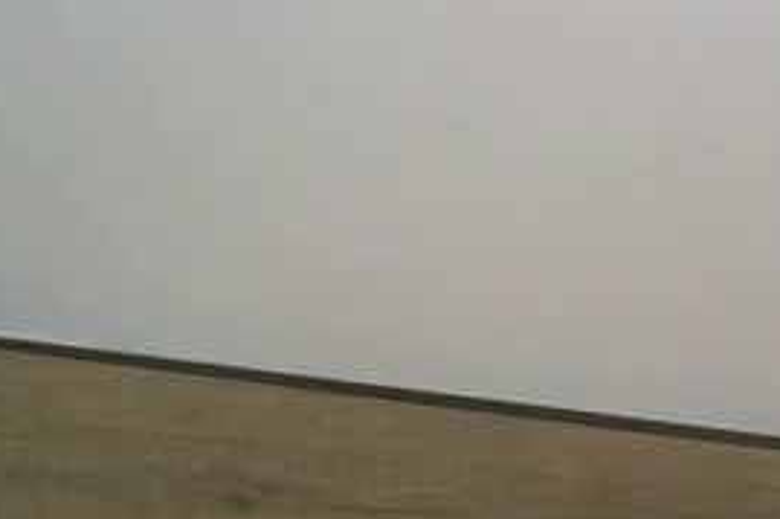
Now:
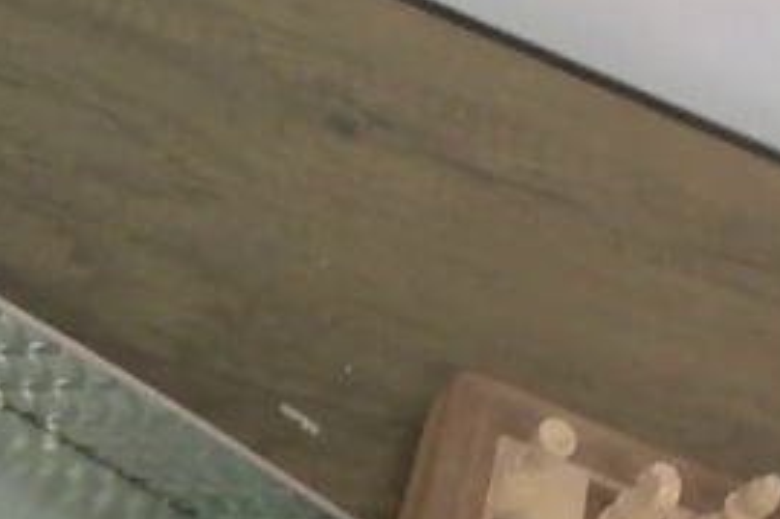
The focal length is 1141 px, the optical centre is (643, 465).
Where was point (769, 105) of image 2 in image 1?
[608, 384]
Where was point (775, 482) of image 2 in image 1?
out of view
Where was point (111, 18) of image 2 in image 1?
[22, 466]
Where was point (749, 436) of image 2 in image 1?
out of view
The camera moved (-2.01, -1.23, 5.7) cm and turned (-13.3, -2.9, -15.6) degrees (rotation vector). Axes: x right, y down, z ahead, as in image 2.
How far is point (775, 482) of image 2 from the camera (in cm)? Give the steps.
Match in image 1: out of view, so can't triangulate
Depth by eye ≈ 38.4 cm
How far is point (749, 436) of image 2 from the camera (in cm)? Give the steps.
Match in image 1: out of view, so can't triangulate
Depth by eye ≈ 48.4 cm
